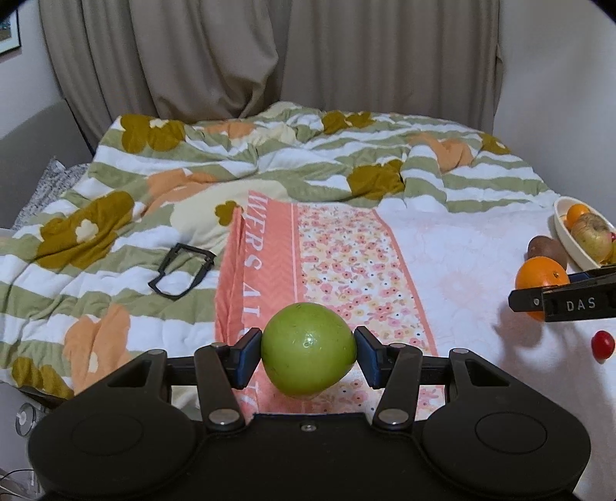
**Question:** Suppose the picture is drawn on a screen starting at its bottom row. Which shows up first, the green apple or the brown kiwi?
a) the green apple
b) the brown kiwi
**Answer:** a

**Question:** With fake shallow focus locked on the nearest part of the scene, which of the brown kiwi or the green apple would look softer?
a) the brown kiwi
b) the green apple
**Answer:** a

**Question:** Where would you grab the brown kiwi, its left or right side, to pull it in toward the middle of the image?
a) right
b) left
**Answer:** b

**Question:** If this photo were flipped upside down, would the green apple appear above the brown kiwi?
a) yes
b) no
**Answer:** a

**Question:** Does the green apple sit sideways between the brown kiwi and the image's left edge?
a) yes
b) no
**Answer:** a

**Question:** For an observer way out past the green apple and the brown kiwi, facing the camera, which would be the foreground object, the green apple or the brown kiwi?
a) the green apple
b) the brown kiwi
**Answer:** b

